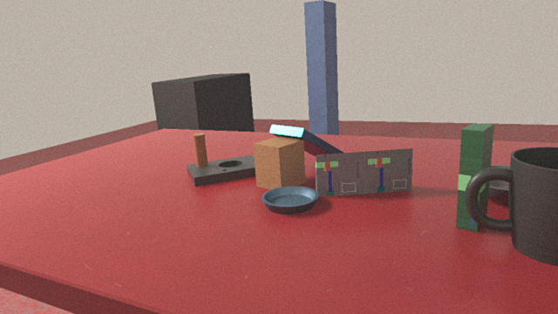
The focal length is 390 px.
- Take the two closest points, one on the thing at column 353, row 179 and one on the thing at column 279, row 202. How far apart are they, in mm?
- 5 mm
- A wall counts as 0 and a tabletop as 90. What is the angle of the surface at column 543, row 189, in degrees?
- 2°
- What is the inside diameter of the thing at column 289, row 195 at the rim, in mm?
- 57 mm
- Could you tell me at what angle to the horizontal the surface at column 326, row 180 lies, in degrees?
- 90°
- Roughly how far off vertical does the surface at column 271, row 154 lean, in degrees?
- 0°
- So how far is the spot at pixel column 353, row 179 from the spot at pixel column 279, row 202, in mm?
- 89 mm
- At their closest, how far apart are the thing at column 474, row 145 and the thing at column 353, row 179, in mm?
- 83 mm
